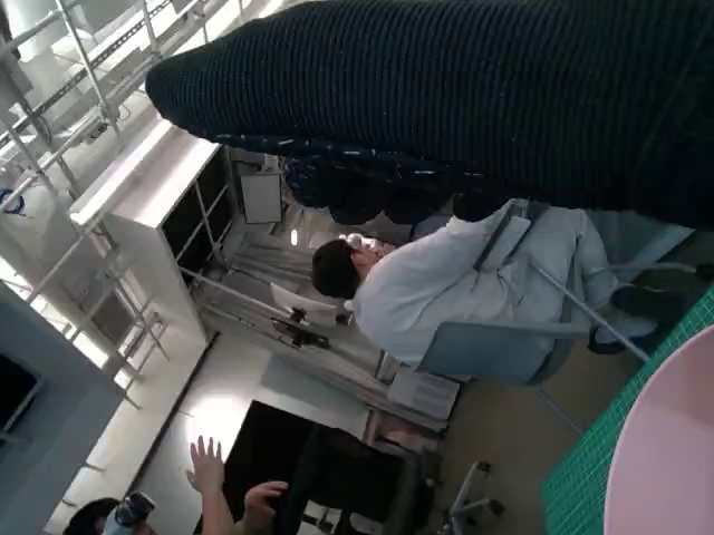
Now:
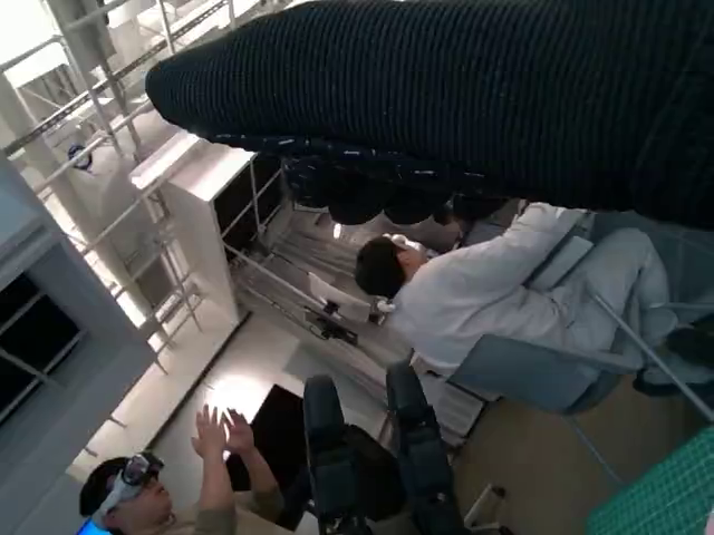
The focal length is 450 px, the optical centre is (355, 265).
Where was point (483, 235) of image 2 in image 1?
[429, 228]
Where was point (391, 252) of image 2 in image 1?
[346, 253]
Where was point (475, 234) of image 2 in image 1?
[422, 228]
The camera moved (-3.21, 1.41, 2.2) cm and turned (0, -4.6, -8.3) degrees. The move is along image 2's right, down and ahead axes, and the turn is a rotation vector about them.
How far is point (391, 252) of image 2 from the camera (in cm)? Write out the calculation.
In image 1: (346, 253)
Lens distortion: small
With the camera's turn undone = (346, 253) rotated by (0, 4.6, 8.3) degrees = (384, 254)
Disparity in x = 384 - 391 = -7 px, too small to triangulate
Depth by eye: about 146.6 cm
